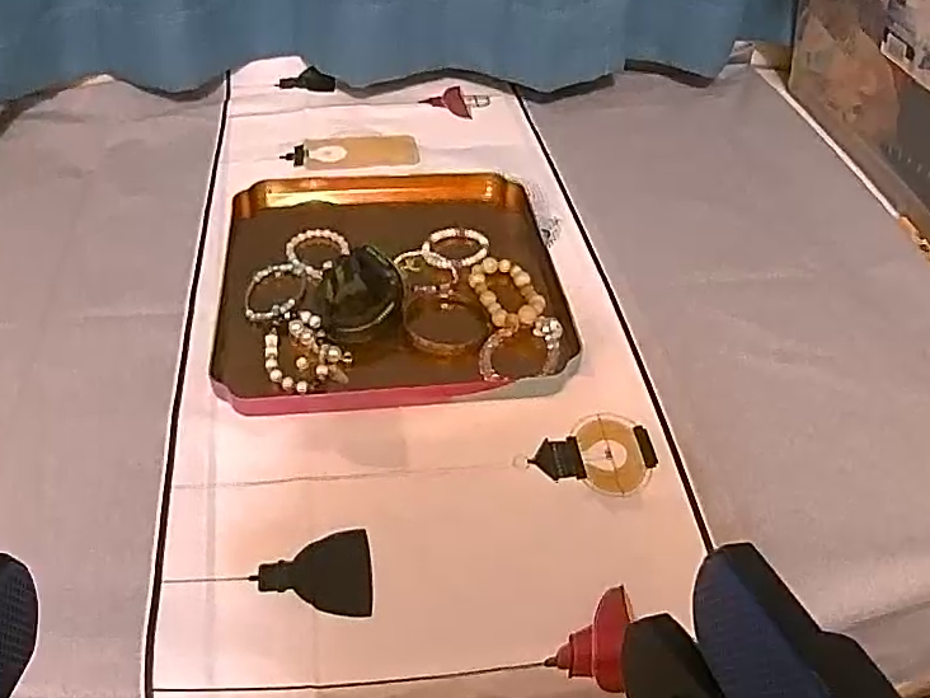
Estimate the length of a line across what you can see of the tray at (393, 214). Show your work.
Real size: about 25.7 cm
Edge pixels: (221, 301), (557, 277)
Size in pixels = sqrt((557 - 221)^2 + (301 - 277)^2) = 337 px
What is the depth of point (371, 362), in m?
0.535
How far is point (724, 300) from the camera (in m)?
0.570
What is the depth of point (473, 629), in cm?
39.1
